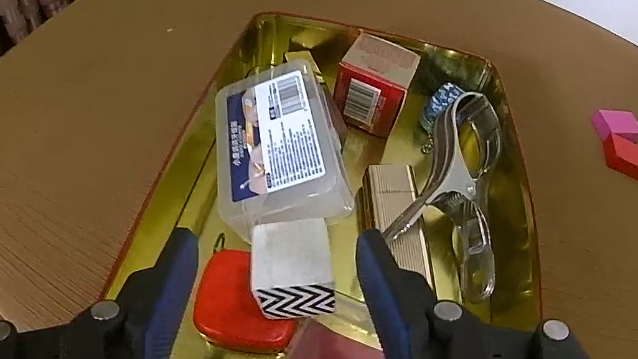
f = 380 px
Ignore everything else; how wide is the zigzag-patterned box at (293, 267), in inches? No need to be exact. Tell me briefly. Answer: A gripper closing on the zigzag-patterned box at (293, 267) needs an opening of about 1in.
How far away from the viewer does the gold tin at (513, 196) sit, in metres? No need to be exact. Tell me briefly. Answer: The gold tin at (513, 196) is at a depth of 0.18m.
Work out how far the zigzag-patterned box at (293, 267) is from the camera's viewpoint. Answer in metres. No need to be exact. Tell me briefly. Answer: The estimated depth of the zigzag-patterned box at (293, 267) from the camera is 0.13m.
